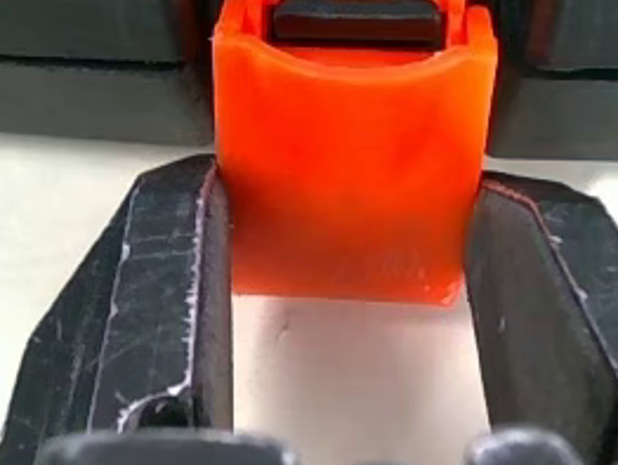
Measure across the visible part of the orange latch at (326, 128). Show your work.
Physical span ≈ 2.7 cm
Edges: (214, 123), (490, 136)
Span in pixels = √((490 - 214)² + (136 - 123)²) = 276 px
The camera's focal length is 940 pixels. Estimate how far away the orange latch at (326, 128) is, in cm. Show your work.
Distance from the camera = focal length × physical span / span in pixels = 940 × 2.7 / 276 = 9.2 cm
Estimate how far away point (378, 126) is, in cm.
8.9
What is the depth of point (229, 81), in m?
0.088
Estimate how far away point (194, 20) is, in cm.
9.5
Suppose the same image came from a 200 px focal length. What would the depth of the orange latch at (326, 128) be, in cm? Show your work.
Distance from the camera = focal length × physical span / span in pixels = 200 × 2.7 / 276 = 2.0 cm
